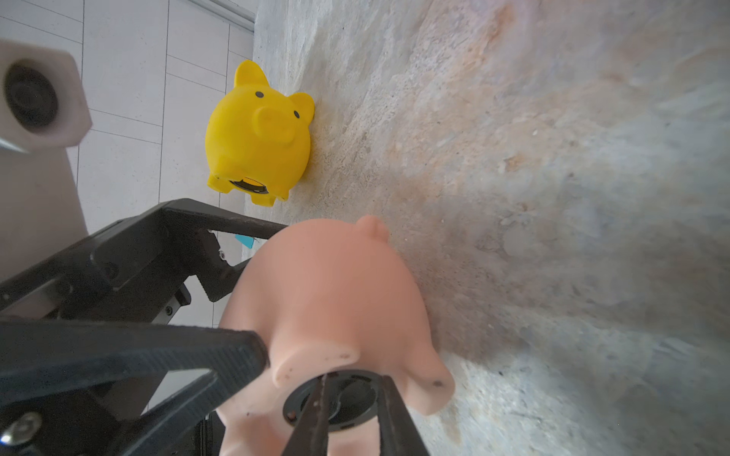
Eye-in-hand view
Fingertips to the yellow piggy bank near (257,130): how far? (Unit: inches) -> Distance from the claw tips to the yellow piggy bank near (257,130) is estimated at 8.7 inches.
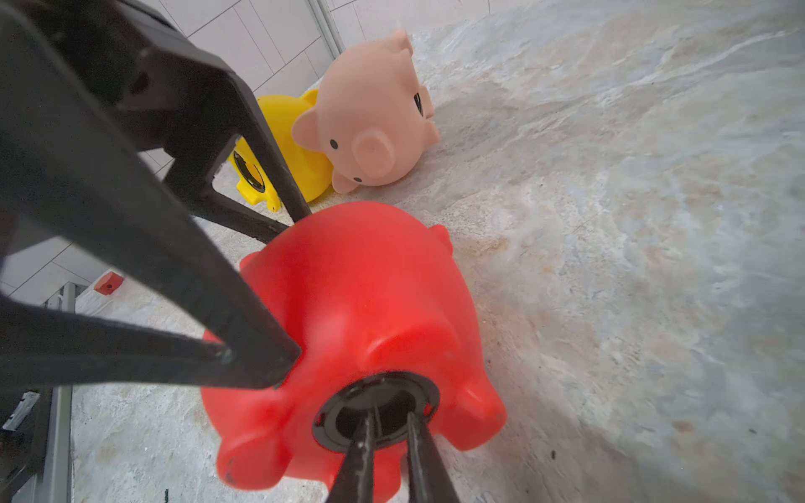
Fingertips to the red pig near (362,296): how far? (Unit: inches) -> Distance from the claw tips to the red pig near (362,296) is estimated at 1.7 inches.
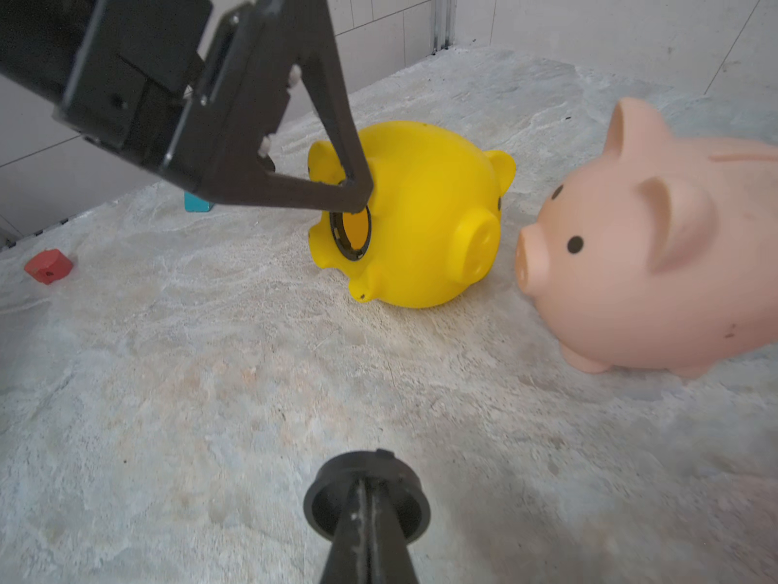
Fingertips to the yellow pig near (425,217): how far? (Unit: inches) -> Distance from the claw tips to the yellow pig near (425,217) is estimated at 4.9 inches.
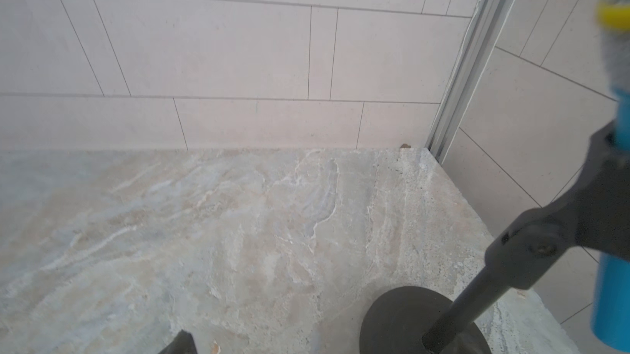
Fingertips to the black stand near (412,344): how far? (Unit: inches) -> Distance from the claw tips to the black stand near (412,344) is estimated at 6.7 inches.
